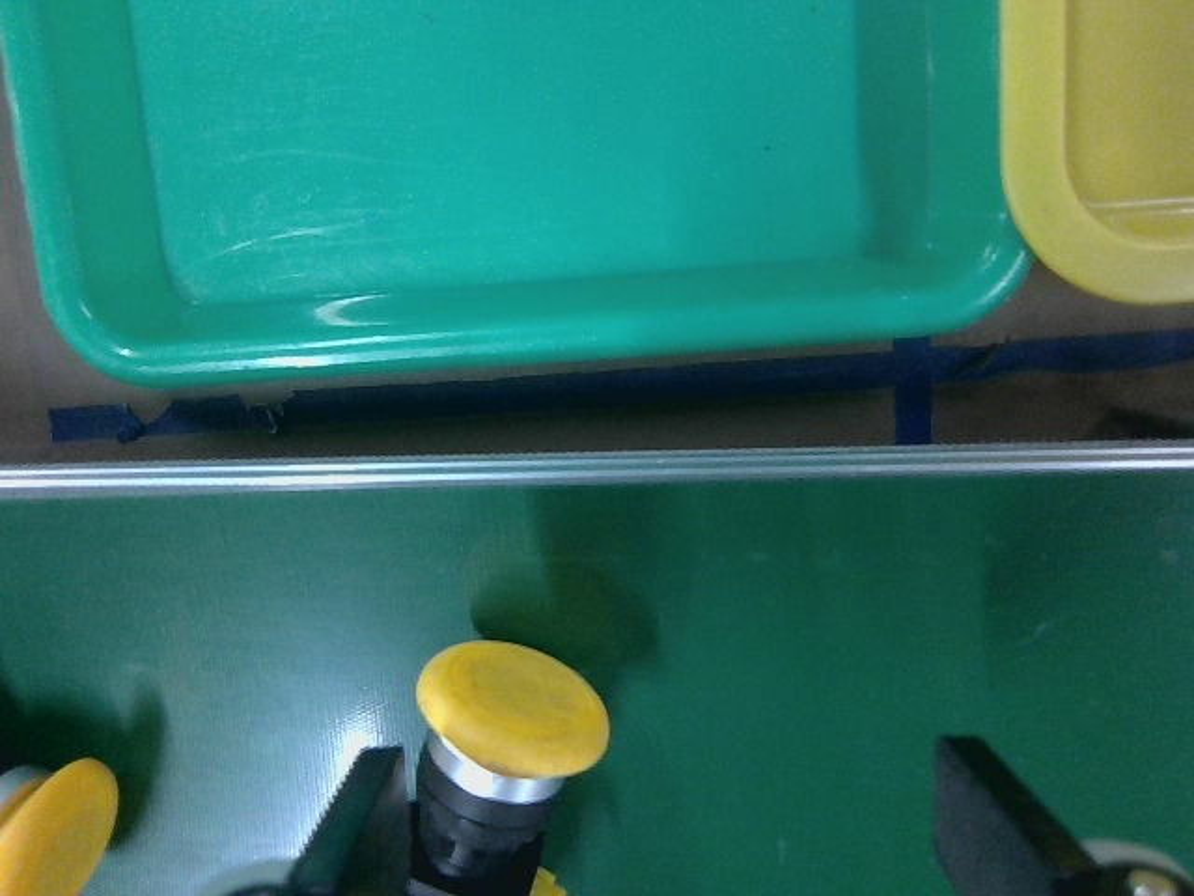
the yellow button near (508, 704) tip-to-tip length (cm):
4
